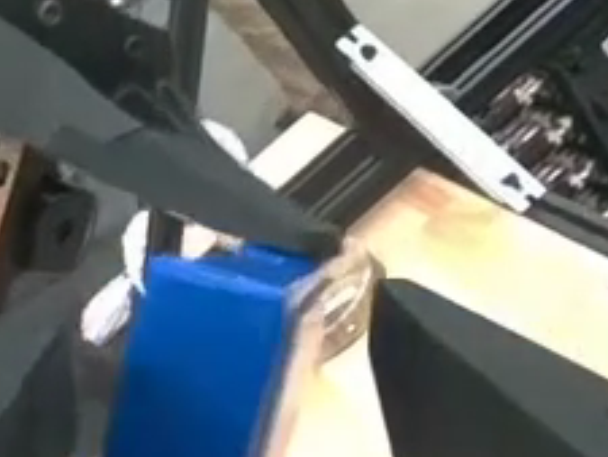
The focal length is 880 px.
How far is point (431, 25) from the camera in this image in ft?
9.227

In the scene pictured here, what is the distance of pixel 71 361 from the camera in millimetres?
91

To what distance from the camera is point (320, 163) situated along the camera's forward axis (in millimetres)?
664

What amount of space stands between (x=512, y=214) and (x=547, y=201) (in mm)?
22

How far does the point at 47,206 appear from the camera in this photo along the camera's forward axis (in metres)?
0.192

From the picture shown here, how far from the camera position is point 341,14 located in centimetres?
57.8

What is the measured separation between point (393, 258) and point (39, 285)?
393 mm

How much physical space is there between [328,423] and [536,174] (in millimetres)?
282

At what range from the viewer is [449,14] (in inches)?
110.27

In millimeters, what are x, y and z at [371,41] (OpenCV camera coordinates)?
(42, -122, 578)

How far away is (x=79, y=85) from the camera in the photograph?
0.507 feet

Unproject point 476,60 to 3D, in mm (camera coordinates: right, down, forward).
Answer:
(123, -124, 664)

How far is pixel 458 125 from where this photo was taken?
0.557 metres

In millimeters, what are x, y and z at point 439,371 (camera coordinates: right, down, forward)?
(13, 14, 91)

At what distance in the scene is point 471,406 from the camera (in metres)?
0.085
